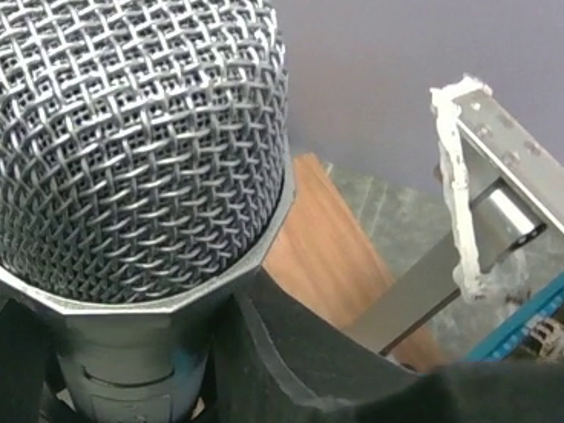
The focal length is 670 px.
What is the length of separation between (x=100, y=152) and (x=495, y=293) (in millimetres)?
345

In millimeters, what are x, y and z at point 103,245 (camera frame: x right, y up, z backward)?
(-24, -5, -88)

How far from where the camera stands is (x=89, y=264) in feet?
0.30

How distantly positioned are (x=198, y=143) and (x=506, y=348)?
0.817ft

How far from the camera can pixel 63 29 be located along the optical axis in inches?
3.10

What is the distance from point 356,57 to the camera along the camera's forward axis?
590 mm

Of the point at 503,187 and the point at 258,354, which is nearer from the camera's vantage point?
the point at 258,354

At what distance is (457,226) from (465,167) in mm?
31

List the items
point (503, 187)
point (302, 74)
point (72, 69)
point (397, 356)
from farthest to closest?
point (302, 74), point (397, 356), point (503, 187), point (72, 69)

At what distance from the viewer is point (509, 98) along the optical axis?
62.9 cm

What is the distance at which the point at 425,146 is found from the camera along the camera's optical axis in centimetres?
68.1

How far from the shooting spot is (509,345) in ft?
0.99

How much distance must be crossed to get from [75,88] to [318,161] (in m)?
0.60

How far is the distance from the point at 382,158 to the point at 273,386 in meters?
0.64

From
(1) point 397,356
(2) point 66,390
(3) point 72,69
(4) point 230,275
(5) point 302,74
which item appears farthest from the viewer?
(5) point 302,74

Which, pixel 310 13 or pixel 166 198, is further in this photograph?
pixel 310 13

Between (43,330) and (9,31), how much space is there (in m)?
0.06

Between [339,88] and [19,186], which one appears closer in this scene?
[19,186]

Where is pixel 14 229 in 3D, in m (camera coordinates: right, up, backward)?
(-0.037, -0.003, -0.089)

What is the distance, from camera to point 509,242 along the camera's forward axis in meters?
0.38

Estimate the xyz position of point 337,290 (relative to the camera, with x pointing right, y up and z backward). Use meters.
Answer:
(0.045, -0.068, -0.606)

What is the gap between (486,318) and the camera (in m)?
0.67

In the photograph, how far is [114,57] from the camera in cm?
7.8
